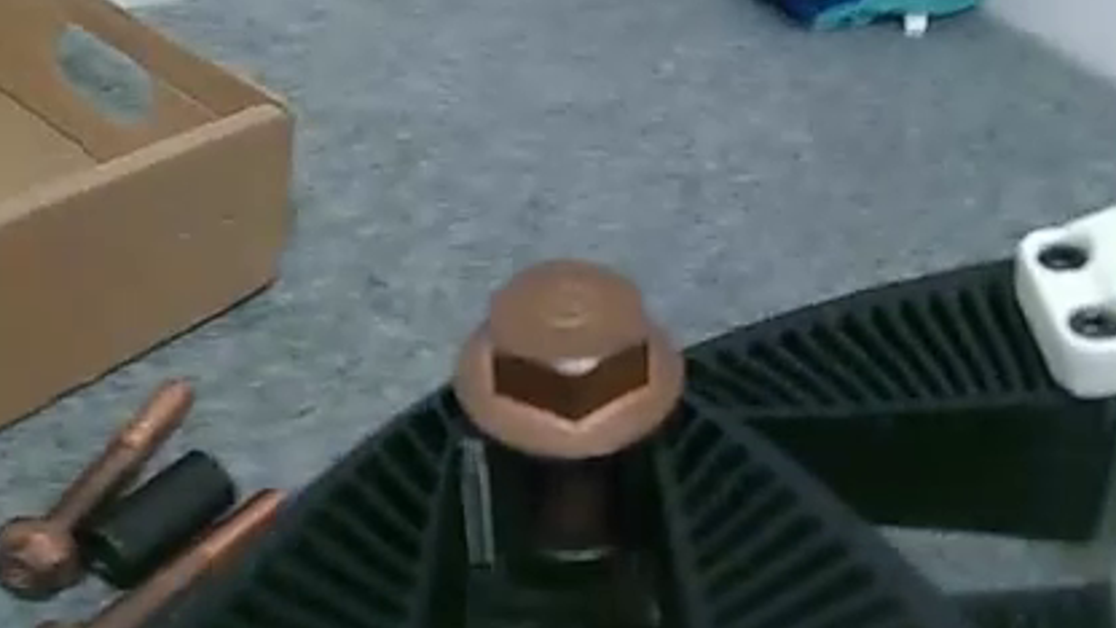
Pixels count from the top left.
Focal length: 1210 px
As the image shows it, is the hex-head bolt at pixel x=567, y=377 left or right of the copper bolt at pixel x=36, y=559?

right

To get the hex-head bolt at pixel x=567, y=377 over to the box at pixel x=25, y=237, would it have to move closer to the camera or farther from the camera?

farther

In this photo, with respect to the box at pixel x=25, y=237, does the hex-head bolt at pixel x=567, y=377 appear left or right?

right

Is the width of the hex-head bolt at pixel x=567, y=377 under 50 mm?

yes

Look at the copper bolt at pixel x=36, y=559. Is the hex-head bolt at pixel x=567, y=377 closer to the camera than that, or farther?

closer

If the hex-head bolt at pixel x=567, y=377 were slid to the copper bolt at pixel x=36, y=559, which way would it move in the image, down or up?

down

